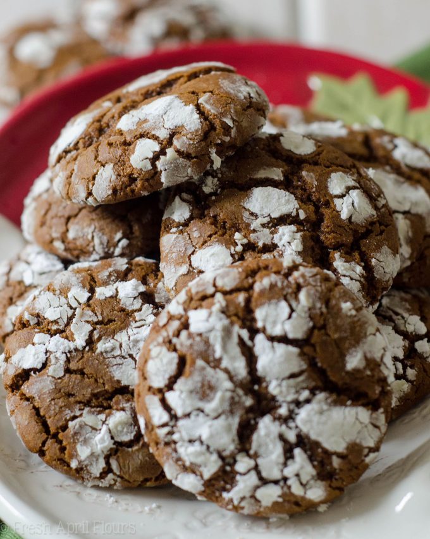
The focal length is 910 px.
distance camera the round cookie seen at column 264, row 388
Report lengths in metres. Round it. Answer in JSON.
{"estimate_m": 0.22}
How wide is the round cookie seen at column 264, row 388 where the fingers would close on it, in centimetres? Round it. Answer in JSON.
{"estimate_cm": 6}
